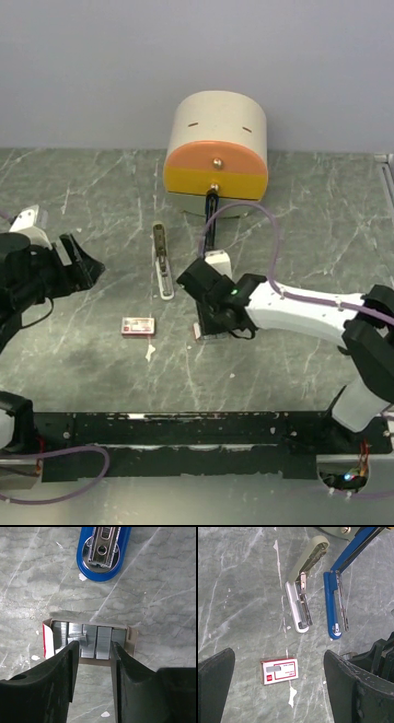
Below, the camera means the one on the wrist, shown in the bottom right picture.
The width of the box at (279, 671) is four centimetres.
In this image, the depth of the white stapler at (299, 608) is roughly thirty-five centimetres.
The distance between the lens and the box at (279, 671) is thirty-two centimetres.
